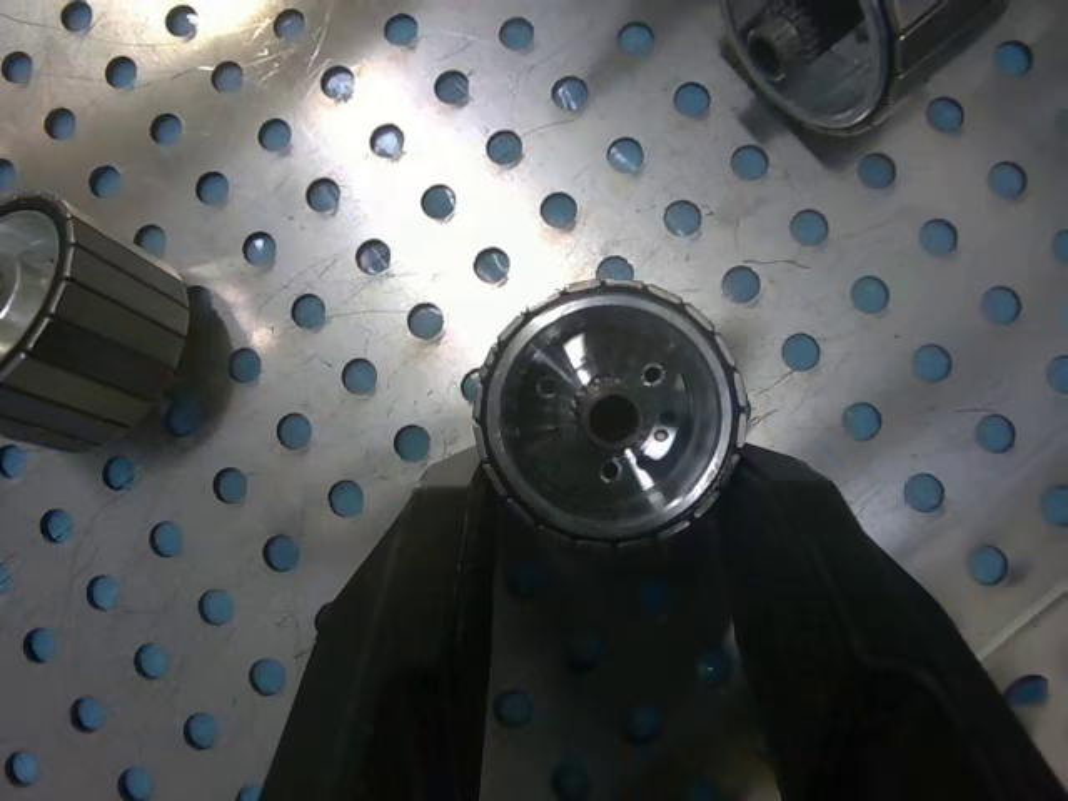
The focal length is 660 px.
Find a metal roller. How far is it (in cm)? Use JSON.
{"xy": [94, 316], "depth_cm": 9.1}
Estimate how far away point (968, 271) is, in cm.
10.3
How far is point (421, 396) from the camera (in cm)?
11.0
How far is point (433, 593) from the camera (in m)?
0.070
